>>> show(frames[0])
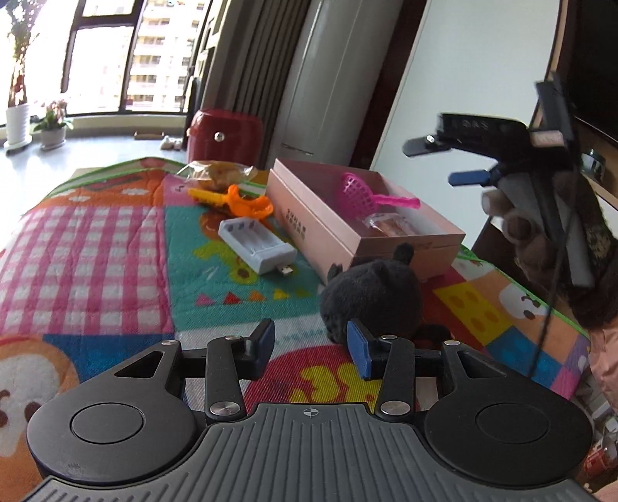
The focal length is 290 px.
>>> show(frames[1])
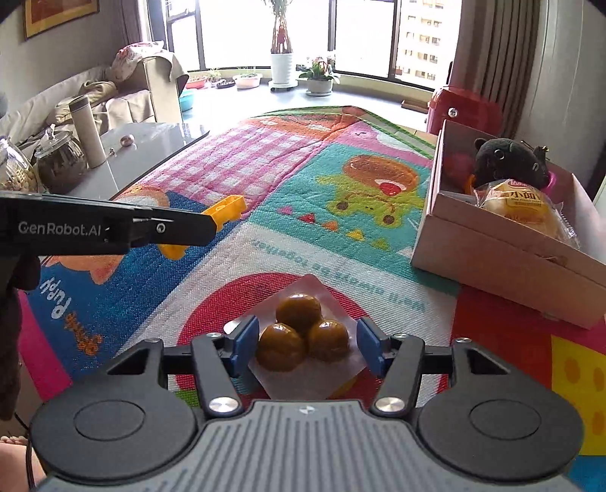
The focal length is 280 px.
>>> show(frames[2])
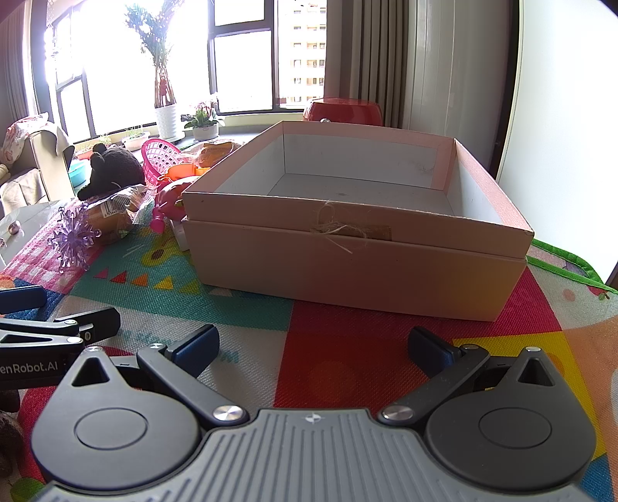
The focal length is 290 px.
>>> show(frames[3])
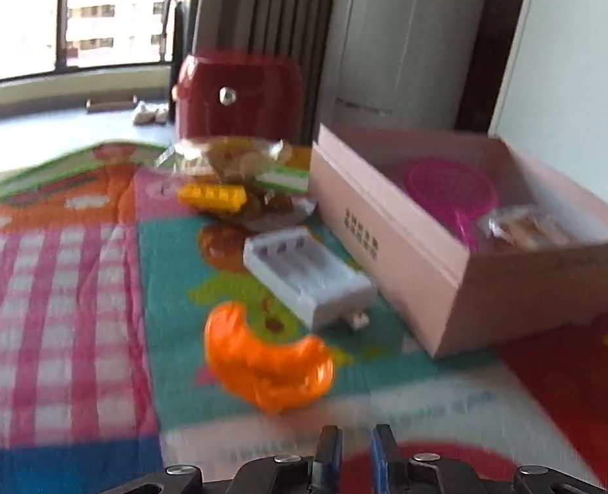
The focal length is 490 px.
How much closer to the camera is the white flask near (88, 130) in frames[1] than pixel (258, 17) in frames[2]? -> 1.47m.
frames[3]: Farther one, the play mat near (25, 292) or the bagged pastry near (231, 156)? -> The bagged pastry.
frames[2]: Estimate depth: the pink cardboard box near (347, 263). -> 0.15m.
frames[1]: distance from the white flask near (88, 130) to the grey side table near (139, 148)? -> 0.18m.
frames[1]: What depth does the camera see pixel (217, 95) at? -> 2.61m.
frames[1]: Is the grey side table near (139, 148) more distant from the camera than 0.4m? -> Yes.
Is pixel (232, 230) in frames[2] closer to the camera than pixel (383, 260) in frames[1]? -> Yes.
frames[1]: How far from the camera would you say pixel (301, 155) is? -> 0.35m.
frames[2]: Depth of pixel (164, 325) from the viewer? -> 0.16m.
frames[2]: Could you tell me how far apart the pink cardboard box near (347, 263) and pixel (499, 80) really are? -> 0.96m.
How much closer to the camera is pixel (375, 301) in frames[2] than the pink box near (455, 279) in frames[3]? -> 0.08m.
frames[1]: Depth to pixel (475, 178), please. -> 0.25m.
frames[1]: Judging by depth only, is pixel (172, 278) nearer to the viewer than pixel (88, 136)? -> Yes.
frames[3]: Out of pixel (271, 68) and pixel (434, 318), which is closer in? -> Pixel (434, 318).
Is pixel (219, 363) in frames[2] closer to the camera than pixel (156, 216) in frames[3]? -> Yes.
